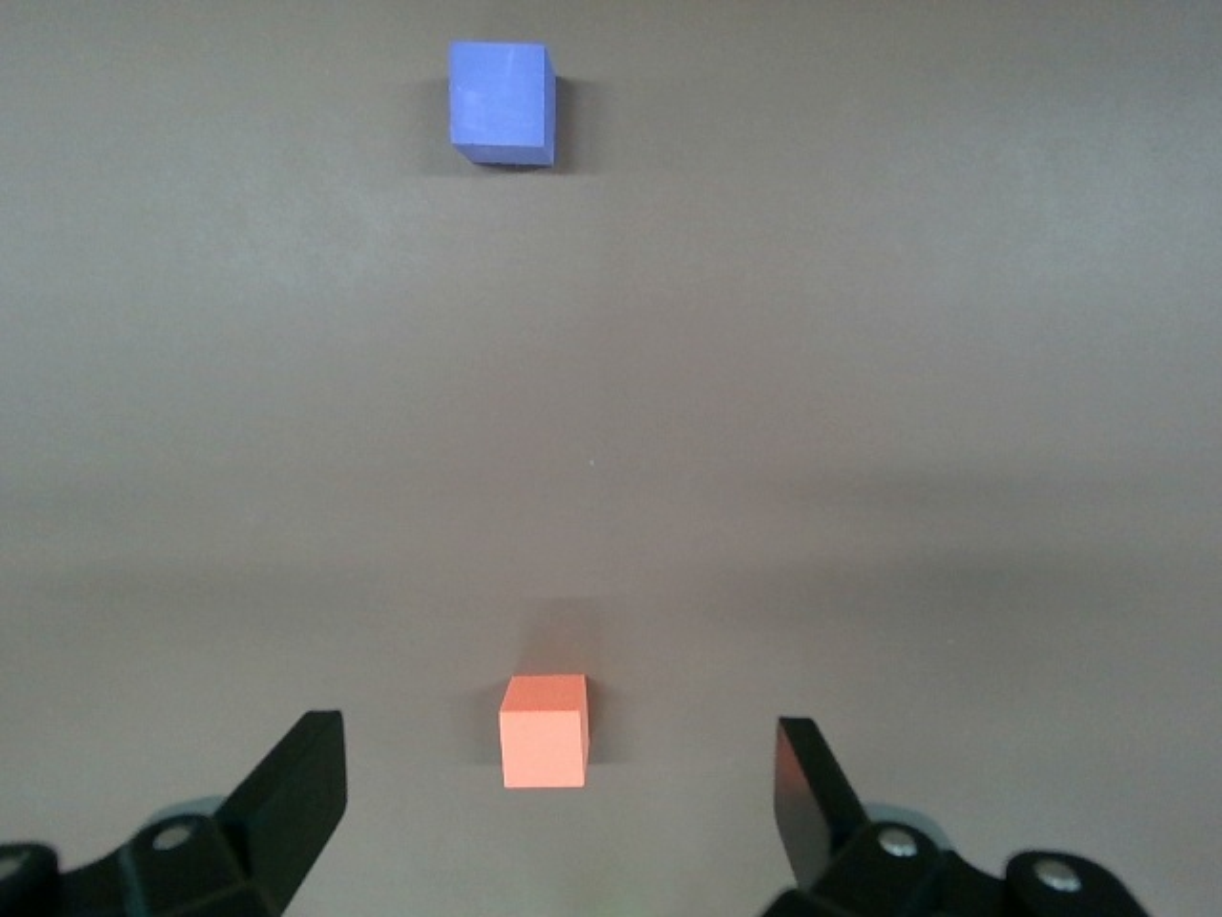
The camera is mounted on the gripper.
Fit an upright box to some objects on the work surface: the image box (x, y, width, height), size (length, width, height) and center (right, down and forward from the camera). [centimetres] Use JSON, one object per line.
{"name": "blue cube", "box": [451, 42, 105, 124], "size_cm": [6.6, 6.3, 6.3], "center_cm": [-6.8, -23.0, 49.1]}
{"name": "orange cube", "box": [498, 674, 90, 115], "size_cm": [7.0, 6.1, 5.7], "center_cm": [-5.0, 20.8, 58.0]}

